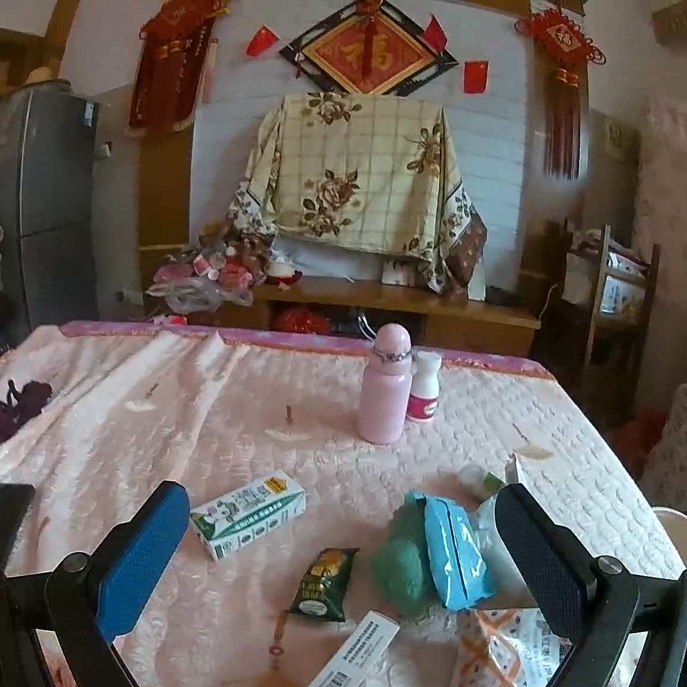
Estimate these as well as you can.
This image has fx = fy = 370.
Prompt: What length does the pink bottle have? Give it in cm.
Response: The physical length of the pink bottle comes to roughly 17.1 cm.

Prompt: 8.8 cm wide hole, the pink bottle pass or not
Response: Yep.

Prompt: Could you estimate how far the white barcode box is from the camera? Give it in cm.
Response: The z-distance from the camera to the white barcode box is 21.0 cm.

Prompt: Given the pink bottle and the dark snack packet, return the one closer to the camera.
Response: Depth-wise, of the pink bottle and the dark snack packet, the nearer is the dark snack packet.

